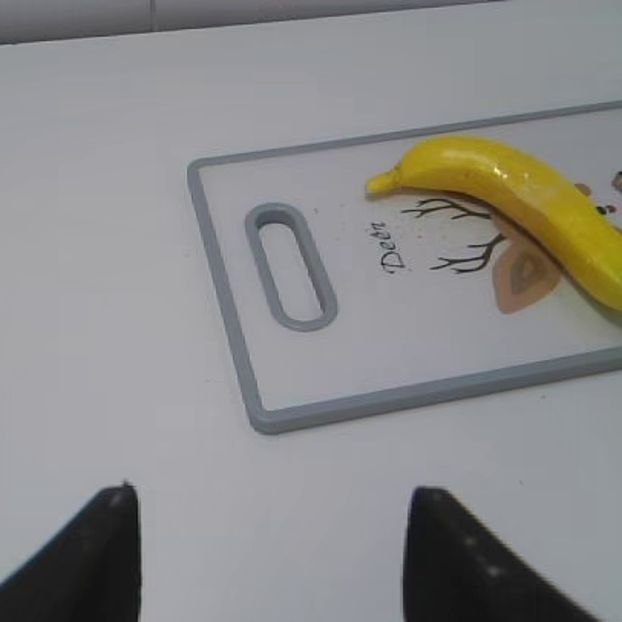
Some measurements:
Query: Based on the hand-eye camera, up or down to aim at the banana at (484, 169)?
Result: Up
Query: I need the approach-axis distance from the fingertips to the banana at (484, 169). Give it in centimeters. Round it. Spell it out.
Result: Thirty-eight centimetres
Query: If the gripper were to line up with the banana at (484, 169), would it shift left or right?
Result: Right
